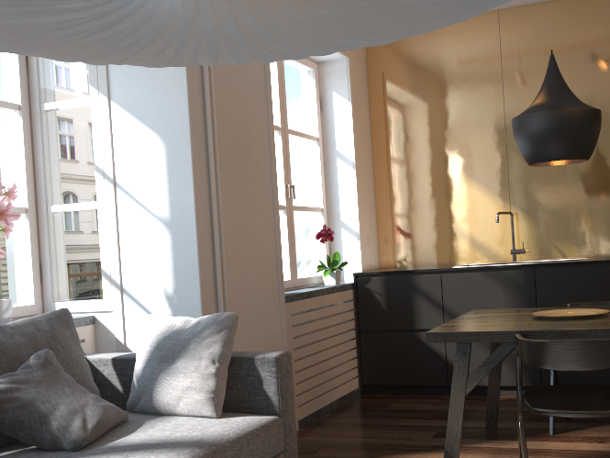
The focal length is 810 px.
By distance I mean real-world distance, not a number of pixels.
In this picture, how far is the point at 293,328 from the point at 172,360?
160 centimetres

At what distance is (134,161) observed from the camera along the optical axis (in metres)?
4.04

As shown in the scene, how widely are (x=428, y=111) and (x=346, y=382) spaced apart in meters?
2.21

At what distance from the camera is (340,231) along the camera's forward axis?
6139 mm

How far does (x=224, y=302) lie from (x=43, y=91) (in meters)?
13.8

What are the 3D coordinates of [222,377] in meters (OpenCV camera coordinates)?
(-0.33, 0.60, 3.27)

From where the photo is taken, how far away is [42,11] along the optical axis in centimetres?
121

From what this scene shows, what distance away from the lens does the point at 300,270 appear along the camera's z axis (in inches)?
761

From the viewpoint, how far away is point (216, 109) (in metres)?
4.17

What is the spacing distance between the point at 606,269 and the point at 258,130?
2.42 metres

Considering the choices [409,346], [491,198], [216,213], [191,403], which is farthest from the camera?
[491,198]

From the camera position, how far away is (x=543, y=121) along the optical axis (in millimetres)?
3717

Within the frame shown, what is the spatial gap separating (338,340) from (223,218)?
178 centimetres

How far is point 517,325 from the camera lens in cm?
359

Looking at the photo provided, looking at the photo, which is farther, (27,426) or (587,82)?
(587,82)

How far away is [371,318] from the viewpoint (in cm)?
580

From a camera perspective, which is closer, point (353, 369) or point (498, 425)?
point (498, 425)

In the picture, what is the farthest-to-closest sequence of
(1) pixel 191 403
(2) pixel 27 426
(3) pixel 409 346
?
(3) pixel 409 346 → (1) pixel 191 403 → (2) pixel 27 426

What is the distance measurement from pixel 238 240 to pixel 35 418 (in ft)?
5.60

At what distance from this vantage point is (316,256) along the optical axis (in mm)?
24343

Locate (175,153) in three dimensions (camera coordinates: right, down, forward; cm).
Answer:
(-63, -36, 395)

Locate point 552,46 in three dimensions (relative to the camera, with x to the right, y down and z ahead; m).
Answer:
(1.82, -1.34, 6.01)
